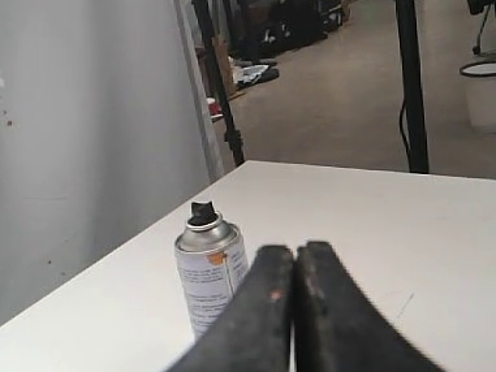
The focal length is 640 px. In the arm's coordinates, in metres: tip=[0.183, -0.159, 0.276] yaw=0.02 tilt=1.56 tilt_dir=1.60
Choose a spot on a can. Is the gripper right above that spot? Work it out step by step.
Can: at (210, 280)
Going straight down, the gripper lands: below the picture
Offset right in the picture ≈ -0.093 m
Offset up in the picture ≈ 0.355 m
Picture right, in the arm's axes = (cos(yaw), sin(yaw)) = (cos(0.02), sin(0.02)) = (1.000, 0.020)
Picture up, in the arm's axes = (-sin(yaw), cos(yaw)) = (-0.020, 1.000)
Move = offset right × picture right + offset up × picture up = -0.093 × (1.000, 0.020) + 0.355 × (-0.020, 1.000) = (-0.100, 0.353) m
New position = tip + move = (0.183, -0.159) + (-0.100, 0.353) = (0.083, 0.194) m
Distance to move = √((-0.100)² + 0.353²) = 0.367 m
Lined up (within 0.02 m)? 0.367 ≥ 0.02, so no
